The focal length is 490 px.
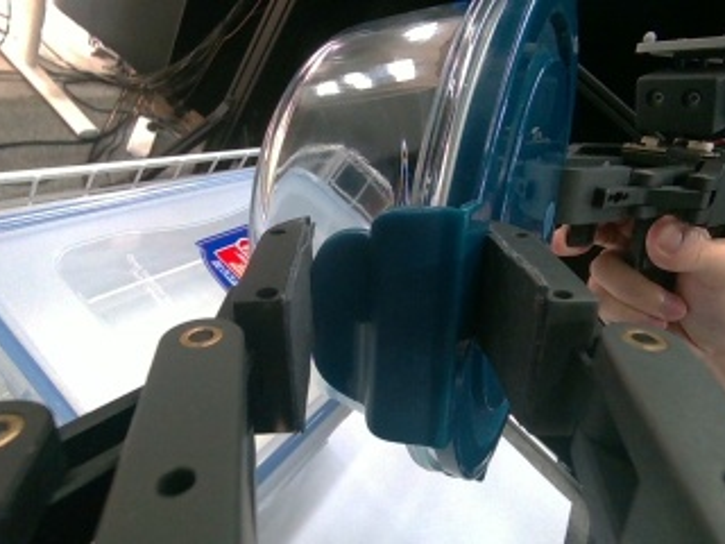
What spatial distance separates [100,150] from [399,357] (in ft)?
5.711

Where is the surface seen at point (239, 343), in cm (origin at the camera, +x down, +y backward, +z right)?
(1.1, -7.4, -1.9)

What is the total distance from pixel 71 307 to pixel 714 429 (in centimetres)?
16.3

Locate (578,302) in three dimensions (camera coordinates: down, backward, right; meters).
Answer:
(0.005, -0.079, 0.035)

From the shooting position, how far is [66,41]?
175.9cm

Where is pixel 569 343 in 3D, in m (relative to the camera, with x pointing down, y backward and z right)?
(0.012, -0.081, 0.034)

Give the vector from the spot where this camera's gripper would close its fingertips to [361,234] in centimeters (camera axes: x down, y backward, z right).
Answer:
(-1.0, 0.3, -1.0)

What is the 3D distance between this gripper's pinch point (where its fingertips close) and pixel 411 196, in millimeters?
23

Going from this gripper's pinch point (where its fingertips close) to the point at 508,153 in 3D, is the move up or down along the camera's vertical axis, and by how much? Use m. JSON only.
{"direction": "up", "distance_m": 0.034}

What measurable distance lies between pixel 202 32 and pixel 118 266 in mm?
1680

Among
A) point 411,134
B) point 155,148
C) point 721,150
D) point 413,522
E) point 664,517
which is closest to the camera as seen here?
point 664,517

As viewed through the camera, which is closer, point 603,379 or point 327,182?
point 603,379

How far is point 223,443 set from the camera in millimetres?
56

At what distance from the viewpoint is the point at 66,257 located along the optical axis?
0.538 feet

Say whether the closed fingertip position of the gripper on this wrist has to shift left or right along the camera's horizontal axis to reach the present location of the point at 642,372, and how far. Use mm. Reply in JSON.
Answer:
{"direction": "right", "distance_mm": 28}

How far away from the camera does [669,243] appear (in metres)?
0.221

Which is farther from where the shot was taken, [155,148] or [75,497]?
[155,148]

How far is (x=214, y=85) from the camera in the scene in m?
1.662

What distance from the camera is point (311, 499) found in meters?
0.451

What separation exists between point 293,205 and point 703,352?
0.807 ft

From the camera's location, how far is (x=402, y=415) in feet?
0.392

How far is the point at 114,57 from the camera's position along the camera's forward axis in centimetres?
185.0

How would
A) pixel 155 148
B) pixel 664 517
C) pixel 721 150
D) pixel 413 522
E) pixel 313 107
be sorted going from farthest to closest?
pixel 155 148, pixel 413 522, pixel 721 150, pixel 313 107, pixel 664 517

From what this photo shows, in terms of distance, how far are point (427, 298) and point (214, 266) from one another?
0.121m

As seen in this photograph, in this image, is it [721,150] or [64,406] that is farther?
[721,150]

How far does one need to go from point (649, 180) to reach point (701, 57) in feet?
0.343

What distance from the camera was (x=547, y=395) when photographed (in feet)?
0.277
